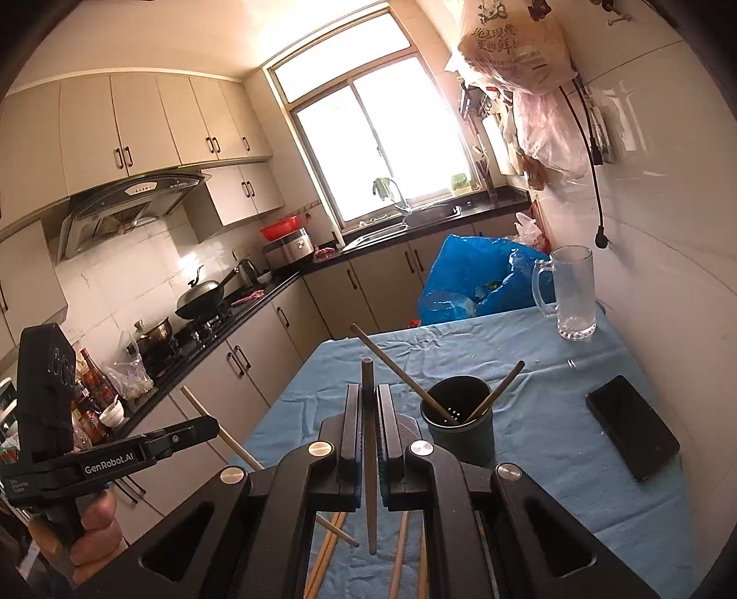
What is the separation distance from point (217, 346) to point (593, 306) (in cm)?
129.9

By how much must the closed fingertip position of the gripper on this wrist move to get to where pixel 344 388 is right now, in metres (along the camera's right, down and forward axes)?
(-0.039, 0.104, 0.434)

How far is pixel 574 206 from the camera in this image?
63.0 centimetres

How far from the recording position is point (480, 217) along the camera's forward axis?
130.5cm

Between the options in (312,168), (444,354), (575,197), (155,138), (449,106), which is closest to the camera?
(444,354)

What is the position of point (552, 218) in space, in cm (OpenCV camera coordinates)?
(75.3, -39.9, 88.7)

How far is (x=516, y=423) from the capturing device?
32.8 centimetres

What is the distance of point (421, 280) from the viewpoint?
1575 mm

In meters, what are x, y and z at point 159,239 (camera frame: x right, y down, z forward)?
(-1.277, -0.501, 1.388)

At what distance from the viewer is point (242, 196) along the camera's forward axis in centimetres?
172.5

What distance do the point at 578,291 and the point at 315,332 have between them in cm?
161.7

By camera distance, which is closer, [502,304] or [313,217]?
[502,304]

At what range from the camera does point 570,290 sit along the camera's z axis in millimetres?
375

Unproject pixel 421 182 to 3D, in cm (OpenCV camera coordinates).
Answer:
(42.5, -100.0, 187.6)

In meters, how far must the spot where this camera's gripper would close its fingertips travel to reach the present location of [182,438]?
0.14

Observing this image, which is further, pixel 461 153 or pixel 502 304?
pixel 461 153

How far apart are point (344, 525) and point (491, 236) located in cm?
142.3

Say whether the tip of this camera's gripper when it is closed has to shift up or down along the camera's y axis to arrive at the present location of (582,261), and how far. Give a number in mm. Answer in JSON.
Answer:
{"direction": "up", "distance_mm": 126}

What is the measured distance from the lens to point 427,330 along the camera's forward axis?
25.14 inches

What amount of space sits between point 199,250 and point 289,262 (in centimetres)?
67.4

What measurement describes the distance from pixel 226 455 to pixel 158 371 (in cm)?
47.4

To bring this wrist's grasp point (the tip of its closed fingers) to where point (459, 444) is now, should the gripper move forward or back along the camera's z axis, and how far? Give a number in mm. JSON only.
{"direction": "forward", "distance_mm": 141}

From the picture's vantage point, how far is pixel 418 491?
6.7 cm

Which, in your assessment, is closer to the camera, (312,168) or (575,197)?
(575,197)

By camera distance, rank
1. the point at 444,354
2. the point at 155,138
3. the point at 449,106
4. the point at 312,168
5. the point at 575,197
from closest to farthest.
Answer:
the point at 444,354 → the point at 575,197 → the point at 155,138 → the point at 449,106 → the point at 312,168

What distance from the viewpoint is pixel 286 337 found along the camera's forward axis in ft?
5.14

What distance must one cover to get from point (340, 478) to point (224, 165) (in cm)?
208.5
